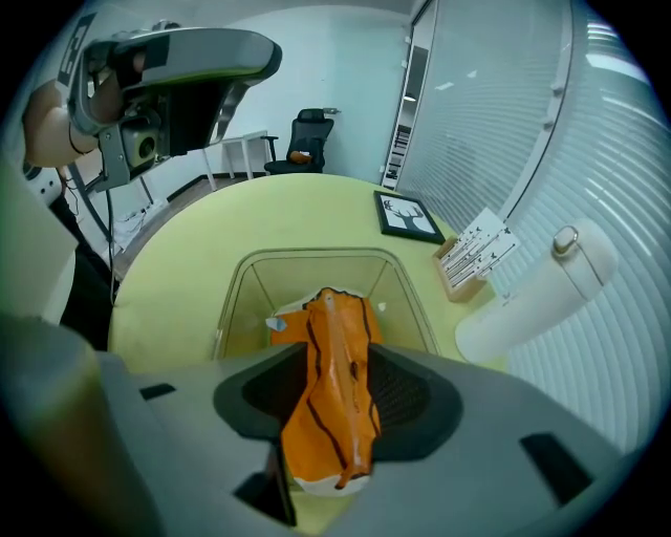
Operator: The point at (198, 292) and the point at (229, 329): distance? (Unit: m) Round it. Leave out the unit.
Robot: 0.19
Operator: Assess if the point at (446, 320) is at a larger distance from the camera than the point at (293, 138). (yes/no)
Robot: No.
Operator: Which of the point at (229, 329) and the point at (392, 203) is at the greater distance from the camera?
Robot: point at (392, 203)
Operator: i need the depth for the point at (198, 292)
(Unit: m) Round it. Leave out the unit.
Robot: 0.19
